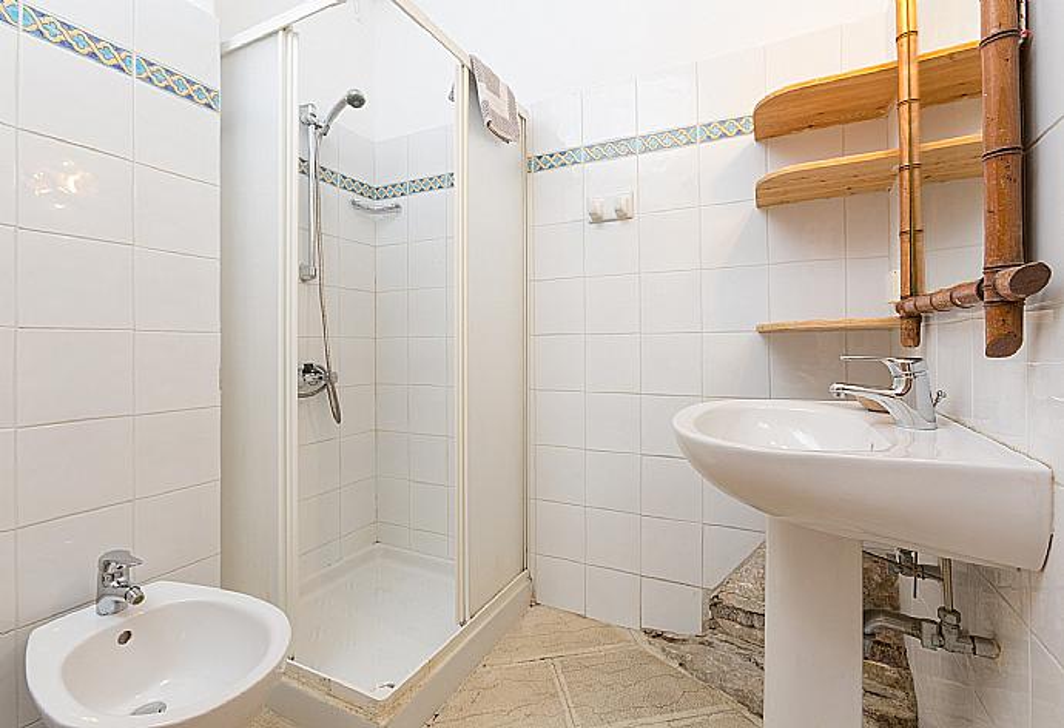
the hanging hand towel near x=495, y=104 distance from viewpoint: 178 cm
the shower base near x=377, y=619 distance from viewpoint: 178 cm
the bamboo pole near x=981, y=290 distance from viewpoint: 90 cm
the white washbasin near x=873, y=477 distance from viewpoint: 83 cm
